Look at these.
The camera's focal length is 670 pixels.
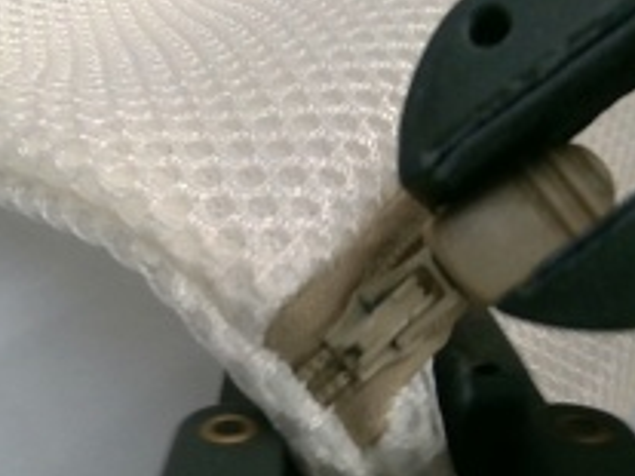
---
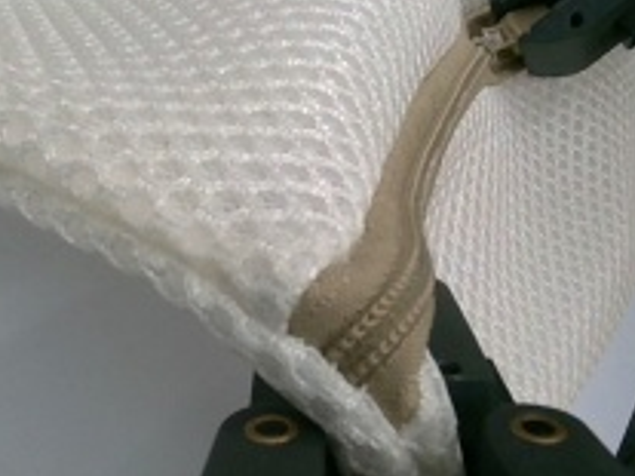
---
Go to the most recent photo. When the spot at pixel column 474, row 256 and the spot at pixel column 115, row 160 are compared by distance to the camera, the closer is the spot at pixel column 115, row 160.
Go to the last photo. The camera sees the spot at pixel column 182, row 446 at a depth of 11.2 cm.
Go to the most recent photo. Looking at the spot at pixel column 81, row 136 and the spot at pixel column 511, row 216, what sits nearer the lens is the spot at pixel column 81, row 136.
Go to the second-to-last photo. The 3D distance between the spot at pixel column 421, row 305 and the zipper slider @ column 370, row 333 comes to 0.5 cm.
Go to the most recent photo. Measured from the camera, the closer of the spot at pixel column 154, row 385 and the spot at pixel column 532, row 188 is the spot at pixel column 154, row 385.
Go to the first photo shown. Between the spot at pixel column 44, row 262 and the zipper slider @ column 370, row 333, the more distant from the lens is the spot at pixel column 44, row 262.
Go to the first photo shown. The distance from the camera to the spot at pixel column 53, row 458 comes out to 9.2 cm.
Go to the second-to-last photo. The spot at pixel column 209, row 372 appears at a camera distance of 10.9 cm.
